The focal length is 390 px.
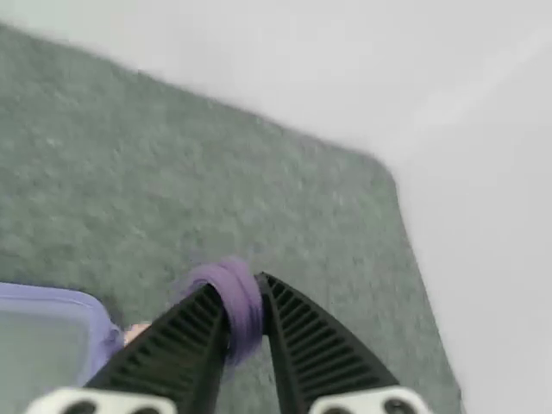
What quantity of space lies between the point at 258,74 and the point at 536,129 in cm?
29.9

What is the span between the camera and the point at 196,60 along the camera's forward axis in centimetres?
40.0

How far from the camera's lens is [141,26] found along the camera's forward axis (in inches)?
14.18

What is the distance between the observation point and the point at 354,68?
438mm

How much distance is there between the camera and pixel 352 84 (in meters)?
0.46

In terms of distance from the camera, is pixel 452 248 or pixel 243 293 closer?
pixel 243 293

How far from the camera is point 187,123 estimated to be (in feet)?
1.31

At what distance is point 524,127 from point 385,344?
0.898 feet

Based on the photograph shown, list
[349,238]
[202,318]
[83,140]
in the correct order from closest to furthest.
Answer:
1. [202,318]
2. [83,140]
3. [349,238]

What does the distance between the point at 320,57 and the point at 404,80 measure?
0.378 ft

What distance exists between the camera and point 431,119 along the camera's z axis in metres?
0.51

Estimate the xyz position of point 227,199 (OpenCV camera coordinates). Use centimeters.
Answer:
(-5.5, -0.8, 37.6)

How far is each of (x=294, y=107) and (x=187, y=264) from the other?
0.813 ft

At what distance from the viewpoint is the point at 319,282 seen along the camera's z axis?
39.0 centimetres

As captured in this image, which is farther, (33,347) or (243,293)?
(33,347)

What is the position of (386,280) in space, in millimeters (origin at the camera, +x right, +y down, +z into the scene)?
(118, 84, 450)

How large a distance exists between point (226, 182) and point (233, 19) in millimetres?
154

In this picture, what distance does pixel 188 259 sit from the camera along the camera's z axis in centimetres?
32.1

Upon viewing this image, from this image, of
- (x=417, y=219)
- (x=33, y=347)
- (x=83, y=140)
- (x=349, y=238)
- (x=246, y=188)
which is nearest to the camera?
(x=33, y=347)

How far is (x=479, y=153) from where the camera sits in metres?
0.46

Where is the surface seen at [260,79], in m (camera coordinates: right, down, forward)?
(-0.027, -0.142, 0.432)

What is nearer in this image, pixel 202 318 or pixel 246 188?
pixel 202 318

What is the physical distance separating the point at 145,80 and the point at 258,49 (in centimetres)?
11.9
